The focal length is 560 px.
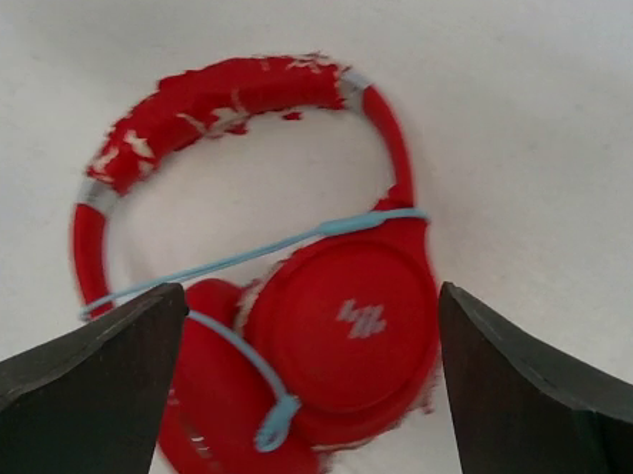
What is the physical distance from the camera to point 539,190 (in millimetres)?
257

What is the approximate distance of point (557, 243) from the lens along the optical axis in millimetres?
251

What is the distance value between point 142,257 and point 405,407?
0.161 m

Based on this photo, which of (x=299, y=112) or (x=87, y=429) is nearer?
(x=87, y=429)

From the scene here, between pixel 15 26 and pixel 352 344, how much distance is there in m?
0.290

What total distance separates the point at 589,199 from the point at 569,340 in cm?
6.5

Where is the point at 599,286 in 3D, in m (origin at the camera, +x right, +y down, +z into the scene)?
(0.126, 0.022, 0.245)

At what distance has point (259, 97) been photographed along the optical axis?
27.5cm

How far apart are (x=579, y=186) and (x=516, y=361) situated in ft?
0.616

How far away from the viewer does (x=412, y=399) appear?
21.2cm

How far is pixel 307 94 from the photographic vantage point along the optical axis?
27.2cm

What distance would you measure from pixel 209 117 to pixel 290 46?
2.40 inches

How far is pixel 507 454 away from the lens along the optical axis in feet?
0.309

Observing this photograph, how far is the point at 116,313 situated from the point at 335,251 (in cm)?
11.1

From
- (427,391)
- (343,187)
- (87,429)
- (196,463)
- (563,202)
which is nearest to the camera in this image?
(87,429)

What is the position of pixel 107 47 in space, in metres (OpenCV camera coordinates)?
(-0.119, -0.109, 0.323)

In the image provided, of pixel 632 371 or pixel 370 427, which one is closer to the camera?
pixel 370 427

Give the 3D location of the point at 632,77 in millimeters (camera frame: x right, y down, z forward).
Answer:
(148, -75, 256)

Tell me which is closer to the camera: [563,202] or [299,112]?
[563,202]

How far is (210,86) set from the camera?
0.272 meters

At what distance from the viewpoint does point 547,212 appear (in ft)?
0.835

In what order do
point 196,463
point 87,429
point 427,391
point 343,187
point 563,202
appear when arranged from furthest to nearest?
point 343,187 → point 563,202 → point 427,391 → point 196,463 → point 87,429

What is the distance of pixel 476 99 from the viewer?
0.271 metres
